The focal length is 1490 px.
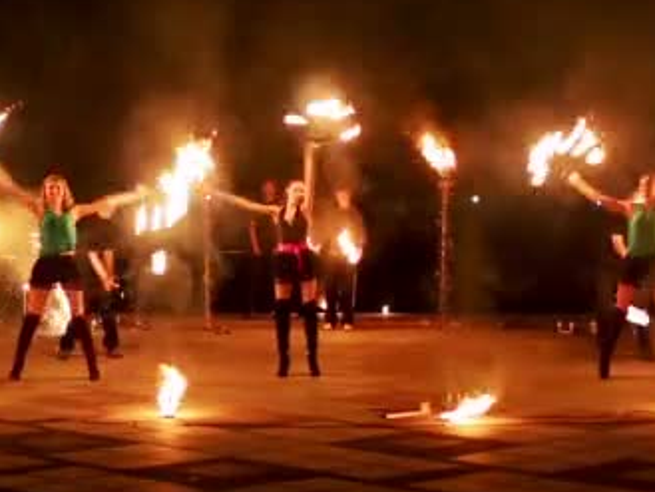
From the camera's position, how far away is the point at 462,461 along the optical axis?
9.27 metres

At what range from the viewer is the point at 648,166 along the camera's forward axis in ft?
84.6

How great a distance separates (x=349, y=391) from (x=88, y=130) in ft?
43.3

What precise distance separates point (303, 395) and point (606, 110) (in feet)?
46.1

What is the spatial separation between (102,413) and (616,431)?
12.9 feet

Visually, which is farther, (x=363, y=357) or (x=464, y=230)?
(x=464, y=230)

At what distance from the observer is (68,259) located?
1406cm

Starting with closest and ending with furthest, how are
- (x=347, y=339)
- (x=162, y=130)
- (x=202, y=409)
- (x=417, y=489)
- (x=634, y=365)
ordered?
(x=417, y=489)
(x=202, y=409)
(x=634, y=365)
(x=347, y=339)
(x=162, y=130)

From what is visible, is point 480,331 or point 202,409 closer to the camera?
point 202,409

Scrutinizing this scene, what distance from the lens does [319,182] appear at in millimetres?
22782

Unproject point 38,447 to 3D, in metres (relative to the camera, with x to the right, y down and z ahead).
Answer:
(-1.89, 1.32, 9.78)

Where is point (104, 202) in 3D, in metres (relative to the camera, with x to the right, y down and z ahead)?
(-2.18, -0.43, 14.53)

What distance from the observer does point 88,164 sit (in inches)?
1002

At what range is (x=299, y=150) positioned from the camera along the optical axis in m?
28.3

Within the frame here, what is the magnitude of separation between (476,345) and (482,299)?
34.1 ft

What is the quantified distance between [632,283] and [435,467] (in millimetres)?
6182

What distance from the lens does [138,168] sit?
81.9ft

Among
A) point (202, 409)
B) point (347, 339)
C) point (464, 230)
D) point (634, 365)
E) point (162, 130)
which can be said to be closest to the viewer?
point (202, 409)

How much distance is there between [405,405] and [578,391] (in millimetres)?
1987

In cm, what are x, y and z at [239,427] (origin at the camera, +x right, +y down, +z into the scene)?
(-63, 131, 1076)

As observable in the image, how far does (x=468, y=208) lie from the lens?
1207 inches

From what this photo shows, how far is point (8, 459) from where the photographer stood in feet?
30.4
